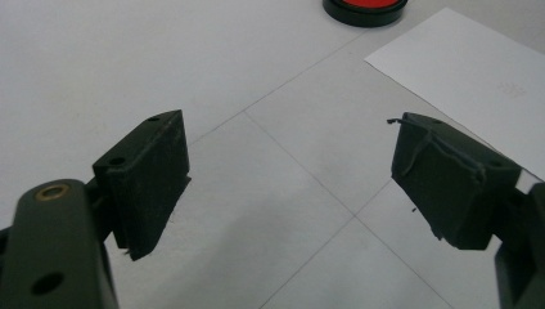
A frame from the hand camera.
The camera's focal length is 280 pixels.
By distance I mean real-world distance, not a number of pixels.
Kindly provide the distance between pixel column 273, row 110 and pixel column 413, row 130. No need to be exact. 101 millimetres
For this image, determine the depth of pixel column 225, row 192. No need to be exact. 149 millimetres
Distance of pixel column 365, row 267 from the lens? No need to be exact. 128 millimetres
From this vantage point, how far off is pixel column 275, row 52? No need to be exact. 209 millimetres
